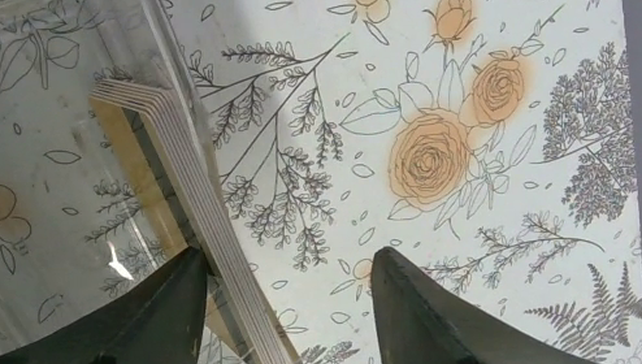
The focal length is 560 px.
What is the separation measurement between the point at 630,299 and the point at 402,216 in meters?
0.17

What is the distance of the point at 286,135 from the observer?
0.20m

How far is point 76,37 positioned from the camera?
0.522ft

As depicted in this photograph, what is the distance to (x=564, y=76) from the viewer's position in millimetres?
249

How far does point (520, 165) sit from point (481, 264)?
4.8 cm

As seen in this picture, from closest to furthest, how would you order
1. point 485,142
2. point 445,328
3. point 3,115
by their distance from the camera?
point 445,328 → point 3,115 → point 485,142

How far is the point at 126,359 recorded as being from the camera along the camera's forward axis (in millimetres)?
77

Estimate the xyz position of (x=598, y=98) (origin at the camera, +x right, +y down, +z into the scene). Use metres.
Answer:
(0.126, -0.038, 0.262)

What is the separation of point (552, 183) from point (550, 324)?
0.08 meters

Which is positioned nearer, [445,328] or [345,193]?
[445,328]

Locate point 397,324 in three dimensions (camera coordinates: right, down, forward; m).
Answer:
(0.015, 0.028, 0.112)

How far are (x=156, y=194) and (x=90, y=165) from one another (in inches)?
0.87

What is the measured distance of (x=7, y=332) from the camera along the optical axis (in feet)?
0.57

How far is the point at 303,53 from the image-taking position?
0.19 meters

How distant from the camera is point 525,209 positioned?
0.26m

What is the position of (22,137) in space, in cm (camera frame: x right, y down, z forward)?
(-8.8, -1.3, 16.0)

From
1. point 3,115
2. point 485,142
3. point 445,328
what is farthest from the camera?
point 485,142

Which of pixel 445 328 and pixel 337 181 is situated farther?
pixel 337 181

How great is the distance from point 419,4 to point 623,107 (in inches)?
5.00

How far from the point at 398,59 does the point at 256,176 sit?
0.222 feet

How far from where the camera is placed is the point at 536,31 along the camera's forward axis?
234 millimetres

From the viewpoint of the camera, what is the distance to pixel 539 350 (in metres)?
0.08

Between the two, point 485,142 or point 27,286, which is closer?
point 27,286
